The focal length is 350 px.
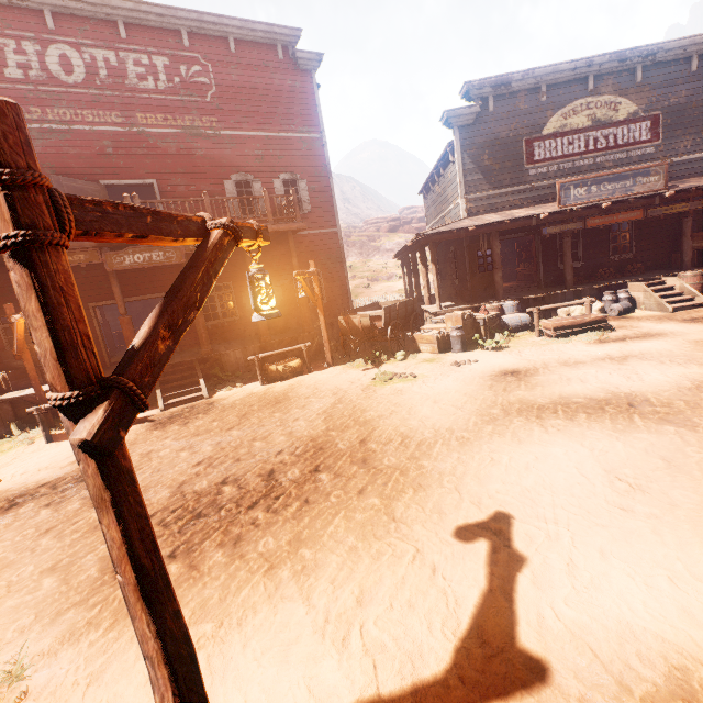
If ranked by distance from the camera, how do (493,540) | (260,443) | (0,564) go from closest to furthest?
(493,540), (0,564), (260,443)

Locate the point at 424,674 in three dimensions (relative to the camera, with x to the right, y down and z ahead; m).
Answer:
(0.47, 2.10, 2.28)

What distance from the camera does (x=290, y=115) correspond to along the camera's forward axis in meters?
14.9

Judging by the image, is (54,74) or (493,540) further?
(54,74)

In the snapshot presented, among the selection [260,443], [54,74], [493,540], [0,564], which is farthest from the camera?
[54,74]

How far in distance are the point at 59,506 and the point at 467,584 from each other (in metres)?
5.84

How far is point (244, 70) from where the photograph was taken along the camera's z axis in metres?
13.9

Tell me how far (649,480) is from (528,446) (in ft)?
4.23

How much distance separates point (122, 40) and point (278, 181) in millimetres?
6543

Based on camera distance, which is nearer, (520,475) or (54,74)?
(520,475)

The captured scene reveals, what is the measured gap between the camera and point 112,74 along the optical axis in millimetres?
12016

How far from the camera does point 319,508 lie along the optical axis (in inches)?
165

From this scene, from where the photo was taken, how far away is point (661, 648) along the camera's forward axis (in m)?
2.20

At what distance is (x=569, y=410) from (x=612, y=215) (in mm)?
10075

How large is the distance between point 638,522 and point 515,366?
17.8 feet

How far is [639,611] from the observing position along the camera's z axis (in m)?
2.44

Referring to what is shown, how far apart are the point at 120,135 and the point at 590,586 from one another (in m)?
16.6

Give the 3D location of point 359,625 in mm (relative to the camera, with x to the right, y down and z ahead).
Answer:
(63, 2083, 2672)

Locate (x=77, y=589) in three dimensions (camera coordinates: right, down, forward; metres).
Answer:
(-2.76, 2.39, 3.54)

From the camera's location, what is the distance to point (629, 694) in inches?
78.7

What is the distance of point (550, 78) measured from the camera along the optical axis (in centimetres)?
1280

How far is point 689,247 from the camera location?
40.0 ft

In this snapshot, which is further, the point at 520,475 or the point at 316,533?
the point at 520,475
